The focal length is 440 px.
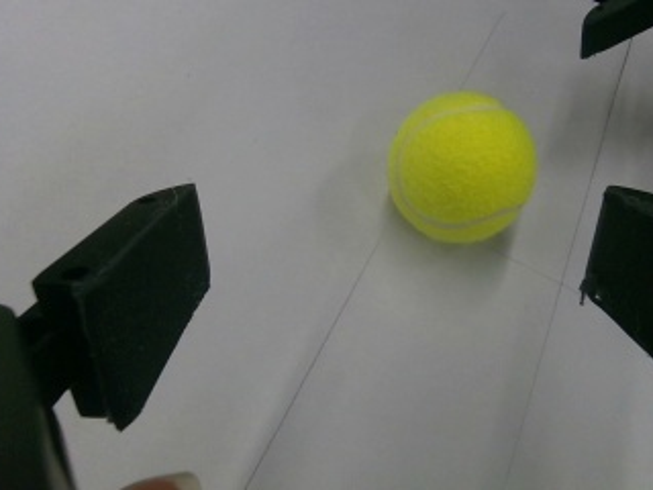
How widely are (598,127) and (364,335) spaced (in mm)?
209

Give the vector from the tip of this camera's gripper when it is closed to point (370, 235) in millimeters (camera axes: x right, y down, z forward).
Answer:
(7, 0, 110)

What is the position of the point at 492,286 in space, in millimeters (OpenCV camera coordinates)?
(82, 20, 210)

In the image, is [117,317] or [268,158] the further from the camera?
[268,158]

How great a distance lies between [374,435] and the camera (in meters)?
0.175

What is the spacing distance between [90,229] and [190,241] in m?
0.135

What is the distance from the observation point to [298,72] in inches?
10.34

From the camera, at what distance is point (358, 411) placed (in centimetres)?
17.9

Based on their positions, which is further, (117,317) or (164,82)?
(164,82)

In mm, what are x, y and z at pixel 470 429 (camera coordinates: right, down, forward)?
(60, 77, 179)

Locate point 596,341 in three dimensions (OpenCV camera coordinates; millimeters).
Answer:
(130, 47, 201)

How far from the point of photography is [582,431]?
0.596 feet

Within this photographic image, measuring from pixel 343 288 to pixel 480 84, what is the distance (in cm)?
16.8

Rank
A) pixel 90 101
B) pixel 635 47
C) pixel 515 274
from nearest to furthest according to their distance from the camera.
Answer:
1. pixel 515 274
2. pixel 90 101
3. pixel 635 47

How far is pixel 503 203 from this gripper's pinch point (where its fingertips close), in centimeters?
8.8

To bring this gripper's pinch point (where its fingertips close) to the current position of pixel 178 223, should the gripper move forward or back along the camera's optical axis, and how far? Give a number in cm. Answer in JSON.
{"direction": "back", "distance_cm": 1.8}

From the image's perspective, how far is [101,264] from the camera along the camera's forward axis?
0.070 m

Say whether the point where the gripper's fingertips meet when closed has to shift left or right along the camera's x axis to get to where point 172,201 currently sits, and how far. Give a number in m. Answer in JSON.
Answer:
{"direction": "left", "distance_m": 0.045}

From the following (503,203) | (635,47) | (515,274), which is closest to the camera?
(503,203)

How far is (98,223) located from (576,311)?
0.748ft

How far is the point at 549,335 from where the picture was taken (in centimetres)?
20.1

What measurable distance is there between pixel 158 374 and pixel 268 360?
0.106 metres

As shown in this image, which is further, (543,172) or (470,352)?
(543,172)

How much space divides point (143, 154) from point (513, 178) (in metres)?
0.173

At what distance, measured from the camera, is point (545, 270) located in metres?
0.217

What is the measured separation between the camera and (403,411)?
180 millimetres

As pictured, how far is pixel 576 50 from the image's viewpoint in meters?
0.300
